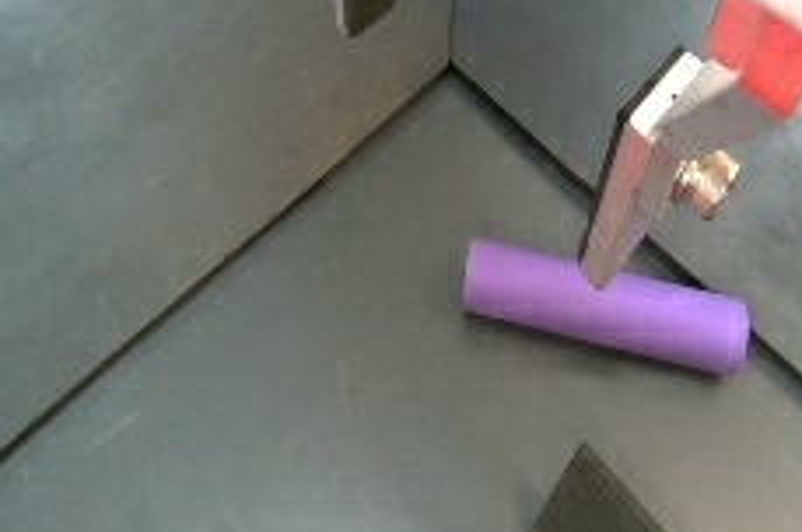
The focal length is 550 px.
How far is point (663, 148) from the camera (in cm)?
11.0
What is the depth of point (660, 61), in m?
0.34
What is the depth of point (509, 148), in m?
0.38
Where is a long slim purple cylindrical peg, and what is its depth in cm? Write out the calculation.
Position in the image: (653, 320)
Opposite edges: (467, 271), (746, 341)
Apparent size = √((746 - 467)² + (341 - 271)²) = 288 px
Actual size ≈ 14.7 cm
Distance from the camera = focal length · actual size / apparent size = 550 · 14.7 / 288 = 28.1 cm
